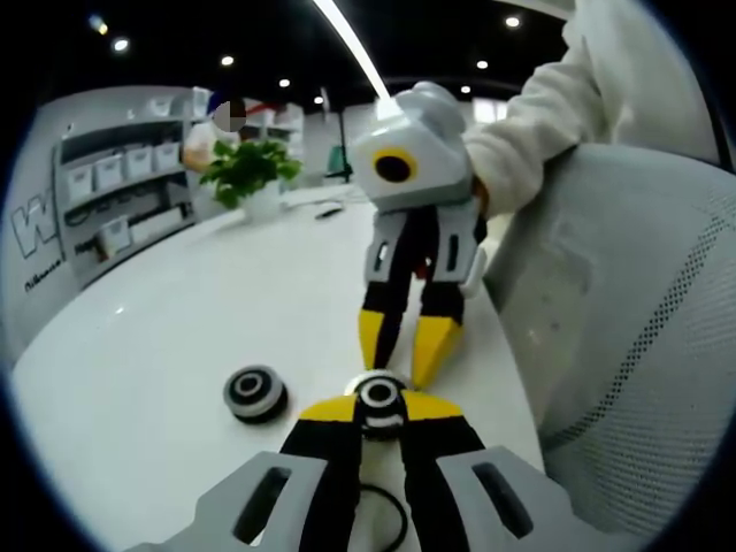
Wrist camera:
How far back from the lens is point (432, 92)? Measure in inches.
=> 4.6
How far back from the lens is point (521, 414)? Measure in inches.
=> 4.6
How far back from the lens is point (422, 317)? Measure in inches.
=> 5.6
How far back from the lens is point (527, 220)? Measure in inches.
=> 9.3
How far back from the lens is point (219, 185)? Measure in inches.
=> 25.2
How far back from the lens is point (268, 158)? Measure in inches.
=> 25.4
